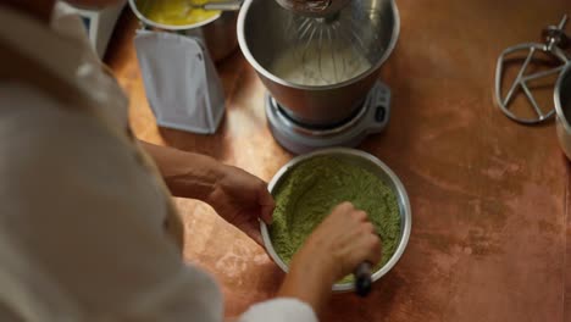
I'd like the distance from the camera to the point at 415,18.
Answer: Roughly 1.86 m
Hey, which is nearer the camera, the stainless steel mixing bowl at 365,165 or the black spatula handle at 362,279?
Answer: The black spatula handle
Who is nearer to the camera, the stand mixer base at 331,135 or the point at 43,260?
Answer: The point at 43,260
From where this photo was taken, how far away is the point at 145,42?
Answer: Roughly 1.67 m
